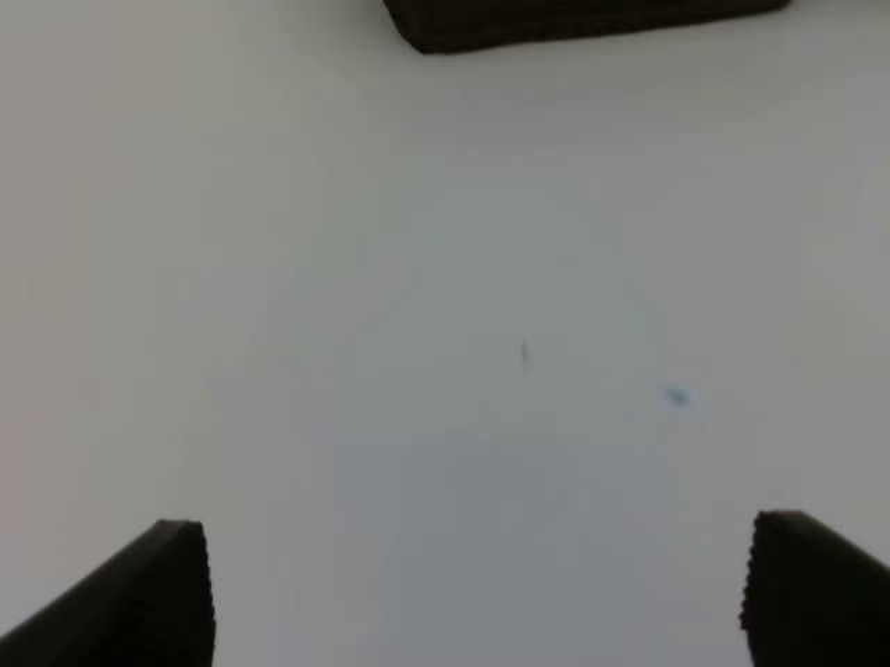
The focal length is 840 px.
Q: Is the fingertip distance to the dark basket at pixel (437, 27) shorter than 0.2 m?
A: No.
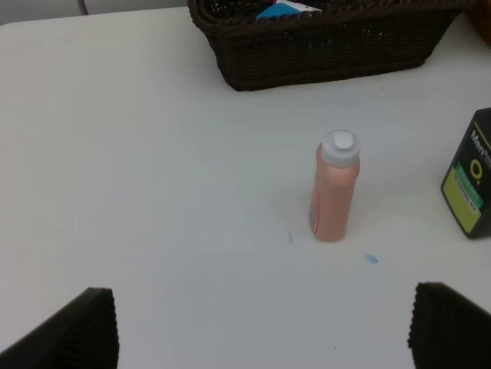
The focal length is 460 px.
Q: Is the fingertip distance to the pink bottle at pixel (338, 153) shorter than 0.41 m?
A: Yes.
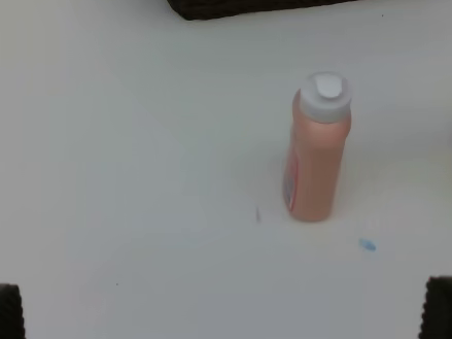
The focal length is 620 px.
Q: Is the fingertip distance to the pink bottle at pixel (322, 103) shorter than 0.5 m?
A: Yes.
